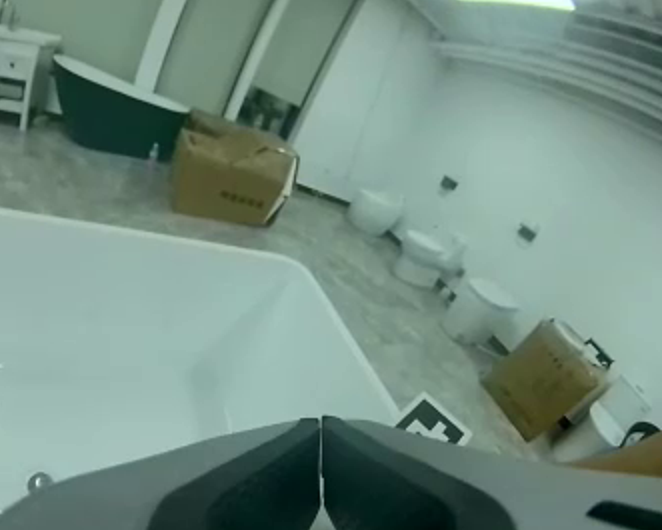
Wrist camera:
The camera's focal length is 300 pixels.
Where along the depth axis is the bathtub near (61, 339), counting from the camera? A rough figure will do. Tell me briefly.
Looking through the camera, the bathtub near (61, 339) is about 0.6 m away.
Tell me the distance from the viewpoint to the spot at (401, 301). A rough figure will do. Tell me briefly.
Looking through the camera, the spot at (401, 301) is about 2.6 m away.
